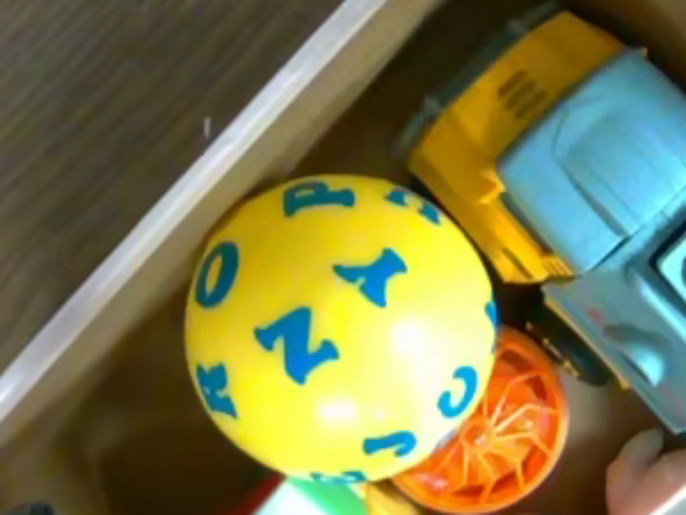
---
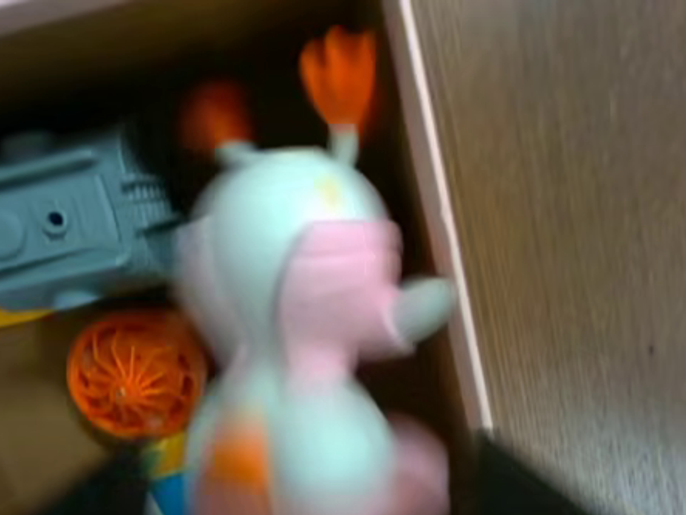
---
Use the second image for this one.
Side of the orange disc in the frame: left.
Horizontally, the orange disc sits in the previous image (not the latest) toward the right.
